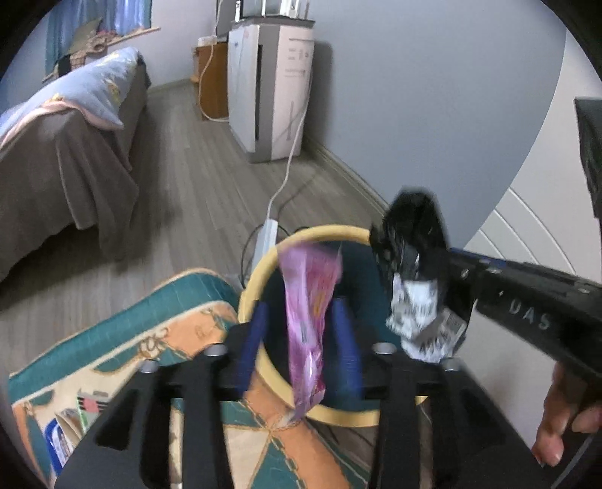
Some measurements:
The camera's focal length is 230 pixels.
Query: farther from camera: the spot at (368, 381) than the spot at (160, 305)?
Result: no
Query: How far off is the spot at (376, 154) from whoever took this picture?
Result: 66.2 centimeters
Query: How much distance separates the camera from the spot at (363, 305)?
Result: 41.8 centimeters
